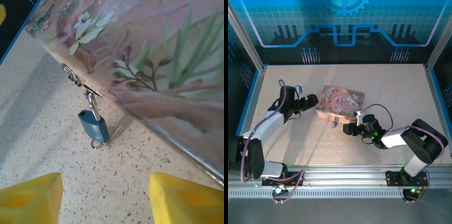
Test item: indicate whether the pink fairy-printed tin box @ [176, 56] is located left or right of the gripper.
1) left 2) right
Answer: 2
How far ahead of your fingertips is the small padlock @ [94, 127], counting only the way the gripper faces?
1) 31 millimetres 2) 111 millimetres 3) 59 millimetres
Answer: 3
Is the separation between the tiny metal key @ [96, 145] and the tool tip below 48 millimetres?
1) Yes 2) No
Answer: 2
